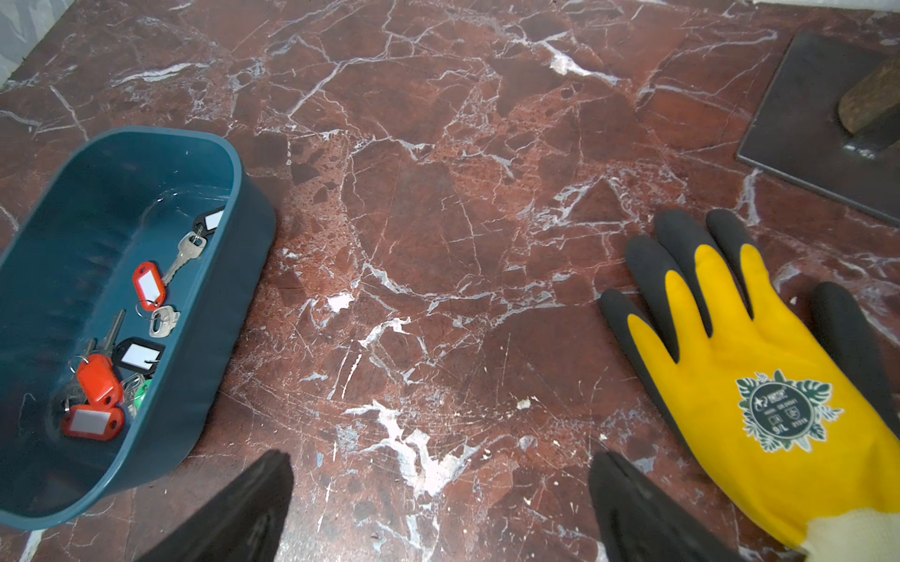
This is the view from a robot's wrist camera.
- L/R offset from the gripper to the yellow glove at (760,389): right by 18.1 cm
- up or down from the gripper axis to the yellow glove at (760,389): down
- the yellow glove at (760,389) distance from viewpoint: 17.9 cm
